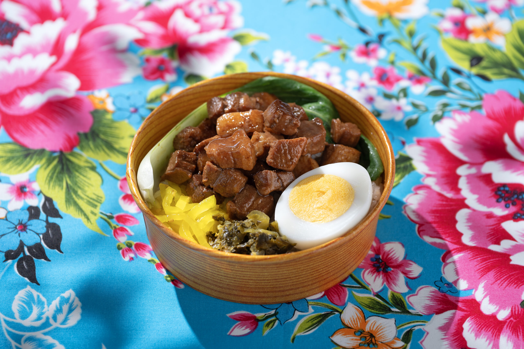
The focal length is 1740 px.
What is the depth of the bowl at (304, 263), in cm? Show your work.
Endpoints: (126, 176), (394, 176)
Physical span ~ 14.1 cm
Span in the image = 394 - 126 = 268 px
Distance = focal length * physical span / span in the image = 1740 * 14.1 / 268 = 91.5 cm
